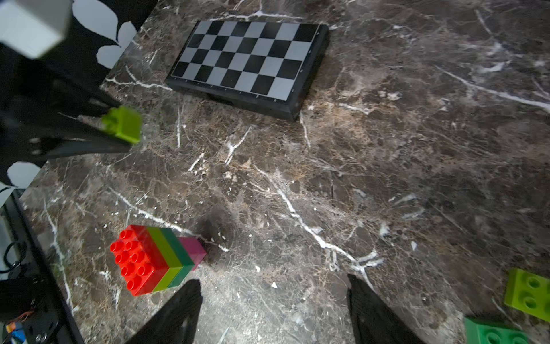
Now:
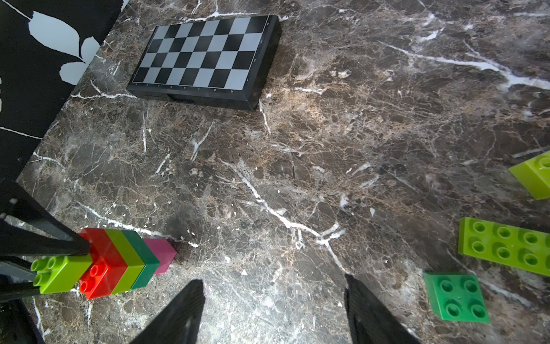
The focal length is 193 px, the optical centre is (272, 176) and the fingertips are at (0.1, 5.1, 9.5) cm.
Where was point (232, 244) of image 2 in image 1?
[263, 254]
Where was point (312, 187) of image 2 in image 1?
[351, 210]
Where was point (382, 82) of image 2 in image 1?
[436, 111]
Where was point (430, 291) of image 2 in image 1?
[471, 338]
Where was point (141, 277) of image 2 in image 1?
[177, 277]
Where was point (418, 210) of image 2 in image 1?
[464, 252]
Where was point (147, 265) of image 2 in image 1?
[183, 266]
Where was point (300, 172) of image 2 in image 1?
[339, 193]
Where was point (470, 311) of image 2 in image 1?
out of view
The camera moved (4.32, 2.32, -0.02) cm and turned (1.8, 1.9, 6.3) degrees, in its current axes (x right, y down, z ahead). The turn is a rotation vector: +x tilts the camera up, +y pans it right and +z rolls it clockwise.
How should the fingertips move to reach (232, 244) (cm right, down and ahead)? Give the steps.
Same point in image 1: (263, 254)
Lens distortion: small
With the camera's turn undone = (263, 254) rotated by (-1.8, -1.9, -6.3) degrees = (266, 262)
Disparity in x = 266 - 232 = 34 px
Pixels from centre = 266 - 272 = -6 px
Depth = (focal length * move right - pixels from centre * move ahead) / disparity = (193 * 4.32 - (-6) * (-0.02)) / 34 = (833.76 - 0.12) / 34 = 833.64 / 34 = 24.5 cm
Right of the camera ≈ -5.1 cm
Down from the camera ≈ 8.0 cm
Offset = (right, down, depth) - fingertips = (-5.1, 8.0, 24.5) - (0.1, 5.1, 9.5) = (-5.2, 2.9, 15.0) cm
Is that point where the fingertips would close? no
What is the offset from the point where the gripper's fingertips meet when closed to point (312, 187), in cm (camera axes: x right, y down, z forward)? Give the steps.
Same point in image 1: (351, 210)
Lens distortion: small
With the camera's turn undone = (351, 210) rotated by (-1.8, -1.9, -6.3) degrees = (348, 207)
Disparity in x = 348 - 312 = 36 px
Pixels from centre = 348 - 272 = 76 px
Depth = (focal length * move right - pixels from centre * move ahead) / disparity = (193 * 4.32 - 76 * (-0.02)) / 36 = (833.76 - (-1.52)) / 36 = 835.28 / 36 = 23.2 cm
Right of the camera ≈ 4.9 cm
Down from the camera ≈ 1.1 cm
Offset = (right, down, depth) - fingertips = (4.9, 1.1, 23.2) - (0.1, 5.1, 9.5) = (4.8, -4.0, 13.7) cm
Is that point where the fingertips would close? no
